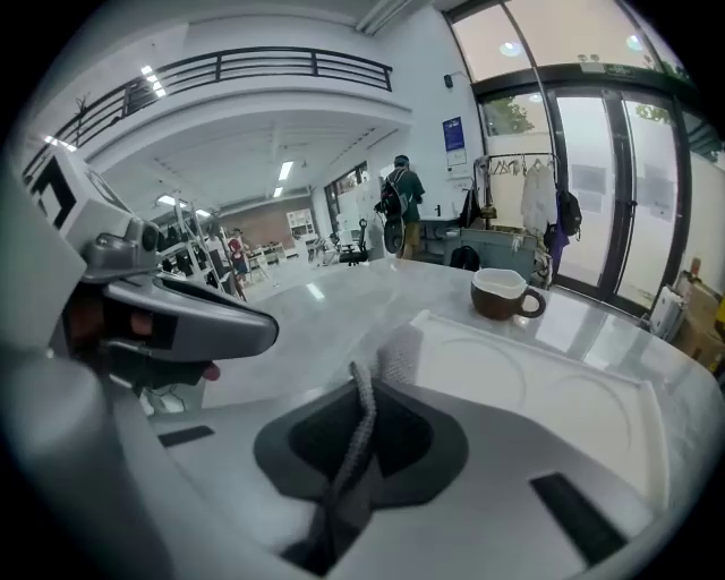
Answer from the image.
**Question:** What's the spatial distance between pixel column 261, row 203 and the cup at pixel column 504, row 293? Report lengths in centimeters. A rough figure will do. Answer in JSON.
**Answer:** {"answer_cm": 610}

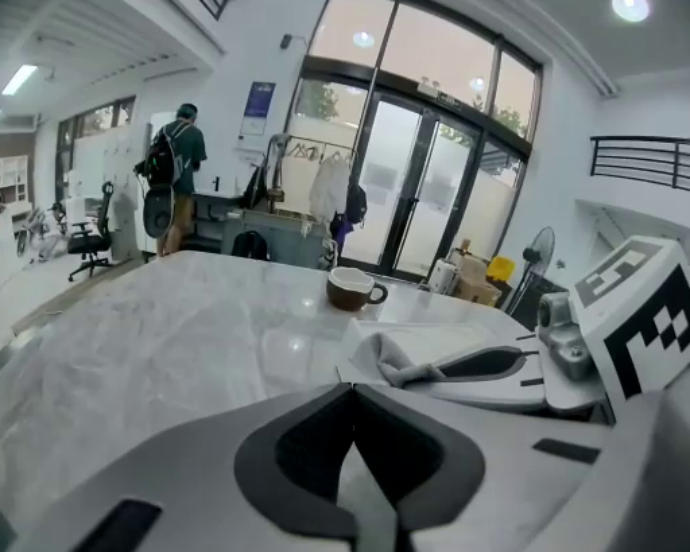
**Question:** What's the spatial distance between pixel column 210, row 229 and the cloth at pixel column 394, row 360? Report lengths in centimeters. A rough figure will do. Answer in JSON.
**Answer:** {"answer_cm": 282}

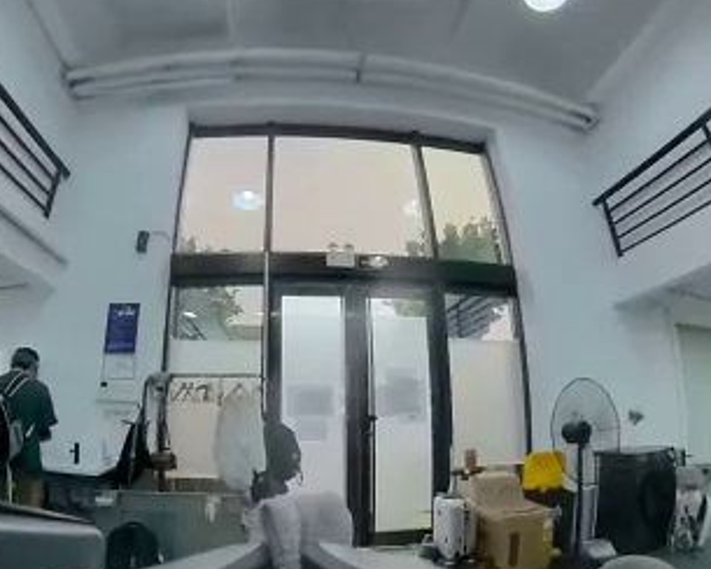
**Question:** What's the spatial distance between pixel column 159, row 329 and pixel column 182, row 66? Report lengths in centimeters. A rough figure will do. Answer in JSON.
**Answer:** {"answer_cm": 281}

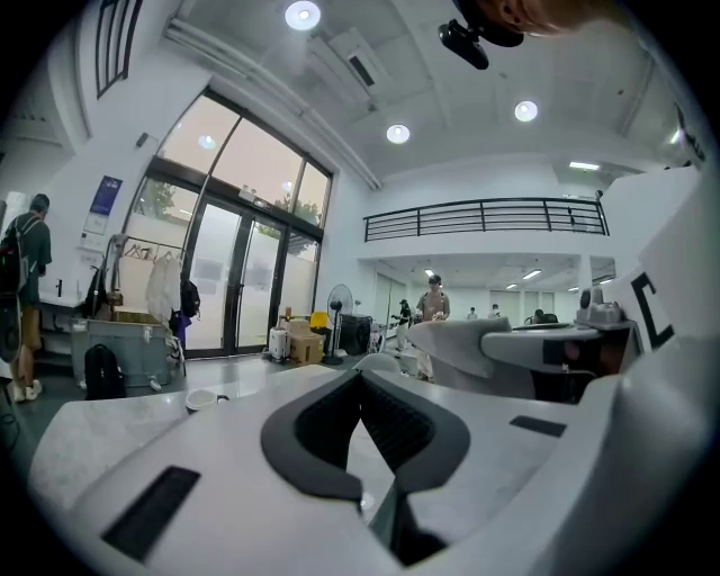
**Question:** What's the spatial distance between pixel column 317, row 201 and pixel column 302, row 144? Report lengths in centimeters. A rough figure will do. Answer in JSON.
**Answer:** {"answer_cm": 139}

